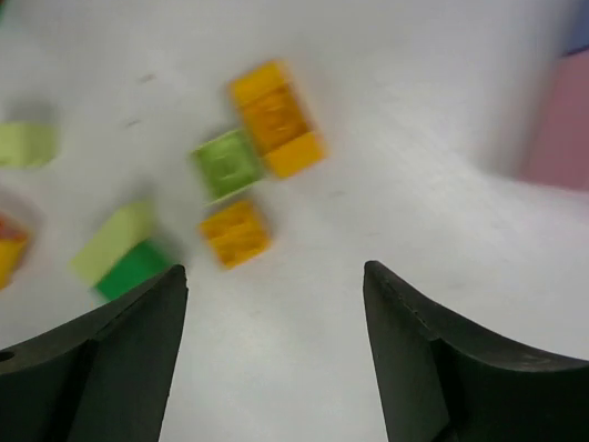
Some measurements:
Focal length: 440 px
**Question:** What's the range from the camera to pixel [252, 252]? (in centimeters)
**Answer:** ~24.4 centimeters

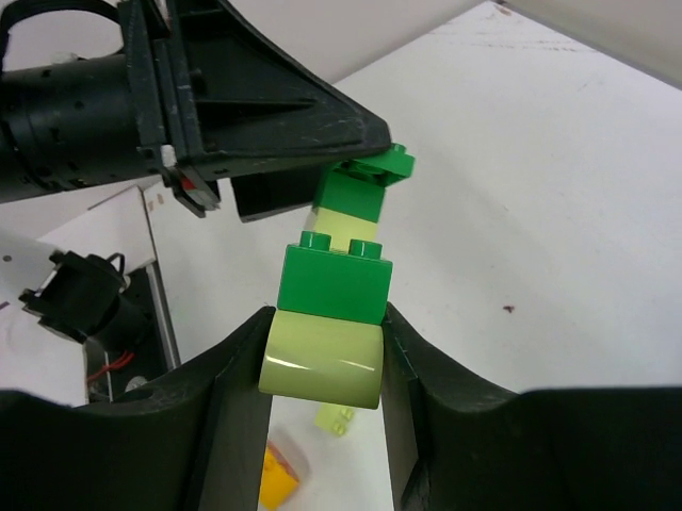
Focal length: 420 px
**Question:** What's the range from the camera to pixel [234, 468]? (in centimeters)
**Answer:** ~8.3 centimeters

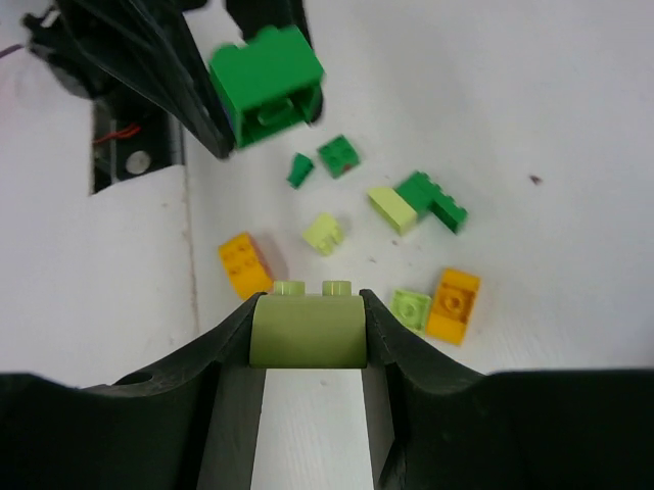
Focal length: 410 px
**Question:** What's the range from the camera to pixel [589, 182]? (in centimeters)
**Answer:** ~36.1 centimeters

